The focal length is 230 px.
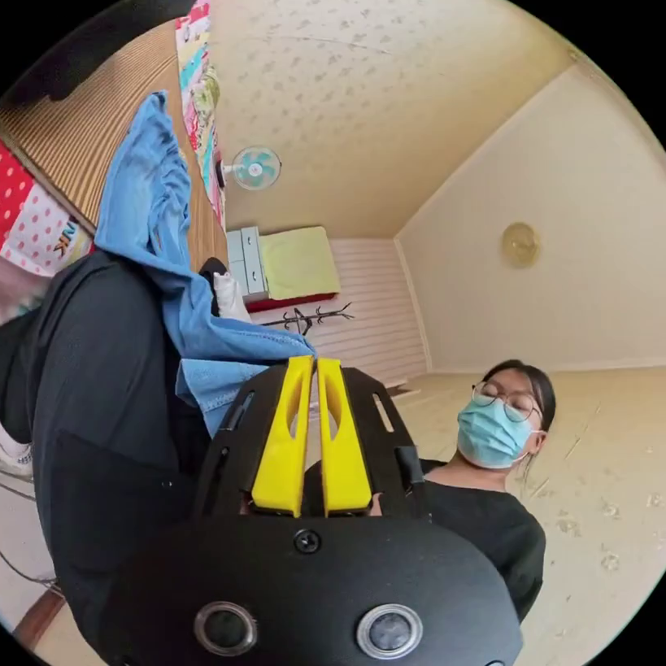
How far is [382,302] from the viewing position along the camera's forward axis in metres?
3.946

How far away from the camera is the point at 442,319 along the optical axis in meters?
3.522

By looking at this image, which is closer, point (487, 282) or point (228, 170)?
point (228, 170)

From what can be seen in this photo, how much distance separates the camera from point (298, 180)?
2.375 meters

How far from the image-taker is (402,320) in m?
4.010

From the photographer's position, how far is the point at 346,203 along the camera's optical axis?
9.909 ft

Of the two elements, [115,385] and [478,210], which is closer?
[115,385]

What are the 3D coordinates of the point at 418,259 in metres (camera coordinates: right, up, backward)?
(1.481, 1.309, -3.783)

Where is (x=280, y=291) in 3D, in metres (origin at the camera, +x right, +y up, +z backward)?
(-0.727, 0.596, -3.181)

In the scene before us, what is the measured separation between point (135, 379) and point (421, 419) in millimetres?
1968

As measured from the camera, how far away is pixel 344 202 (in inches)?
116.90

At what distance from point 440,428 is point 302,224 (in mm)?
3208

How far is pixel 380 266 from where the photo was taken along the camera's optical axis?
159.69 inches

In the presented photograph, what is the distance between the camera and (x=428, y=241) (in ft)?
11.233

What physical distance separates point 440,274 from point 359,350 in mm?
1768

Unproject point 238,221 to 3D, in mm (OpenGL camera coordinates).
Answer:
(-1252, 1556, -2805)

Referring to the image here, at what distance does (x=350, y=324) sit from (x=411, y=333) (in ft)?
3.866

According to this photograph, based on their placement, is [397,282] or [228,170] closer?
[228,170]

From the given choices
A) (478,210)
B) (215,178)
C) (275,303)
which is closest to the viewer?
(215,178)

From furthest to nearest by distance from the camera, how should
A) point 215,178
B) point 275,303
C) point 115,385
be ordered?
point 275,303
point 215,178
point 115,385

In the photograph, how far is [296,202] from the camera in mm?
2788

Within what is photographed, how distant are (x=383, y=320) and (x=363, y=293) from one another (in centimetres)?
56.2

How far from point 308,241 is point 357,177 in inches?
46.74
